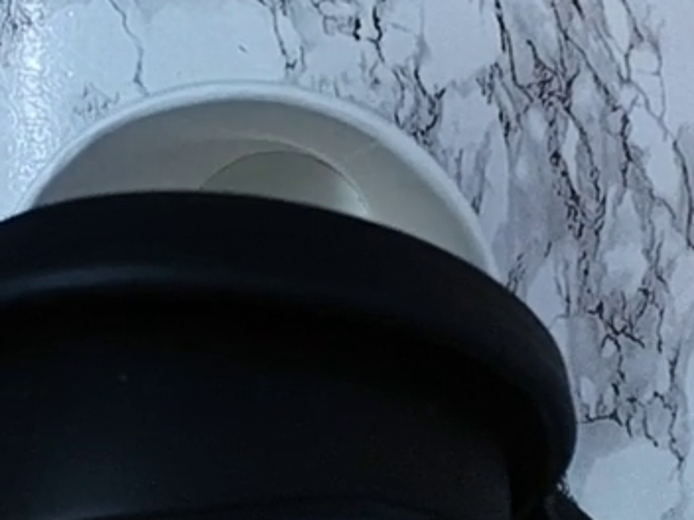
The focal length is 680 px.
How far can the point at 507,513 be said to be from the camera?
70 mm

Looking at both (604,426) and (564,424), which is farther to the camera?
(604,426)

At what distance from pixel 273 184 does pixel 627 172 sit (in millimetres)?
120

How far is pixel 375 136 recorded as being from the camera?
211mm

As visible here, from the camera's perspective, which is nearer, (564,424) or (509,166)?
(564,424)

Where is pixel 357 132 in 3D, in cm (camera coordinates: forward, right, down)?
(21.0, 0.4, -3.9)

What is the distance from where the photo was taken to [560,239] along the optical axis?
221 millimetres

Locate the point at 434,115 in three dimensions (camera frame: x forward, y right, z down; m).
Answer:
(0.212, 0.028, -0.045)

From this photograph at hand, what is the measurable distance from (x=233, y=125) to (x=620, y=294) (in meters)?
0.143

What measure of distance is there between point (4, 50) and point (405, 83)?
0.136 meters

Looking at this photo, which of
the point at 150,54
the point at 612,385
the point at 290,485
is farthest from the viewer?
the point at 612,385

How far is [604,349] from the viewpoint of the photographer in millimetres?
229

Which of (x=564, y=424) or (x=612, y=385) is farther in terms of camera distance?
(x=612, y=385)

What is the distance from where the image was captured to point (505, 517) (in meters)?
0.069

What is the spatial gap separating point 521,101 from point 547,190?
3.0 centimetres

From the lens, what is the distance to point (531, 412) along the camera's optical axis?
2.70 inches

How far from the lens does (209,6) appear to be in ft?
0.667

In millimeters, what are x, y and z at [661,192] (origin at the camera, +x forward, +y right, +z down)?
(220, 110, -21)

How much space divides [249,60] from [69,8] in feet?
0.210

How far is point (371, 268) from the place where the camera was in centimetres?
5.7

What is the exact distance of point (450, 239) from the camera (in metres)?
0.215

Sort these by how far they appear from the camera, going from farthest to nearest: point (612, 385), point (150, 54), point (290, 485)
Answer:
point (612, 385)
point (150, 54)
point (290, 485)

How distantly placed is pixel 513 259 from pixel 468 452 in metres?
0.164
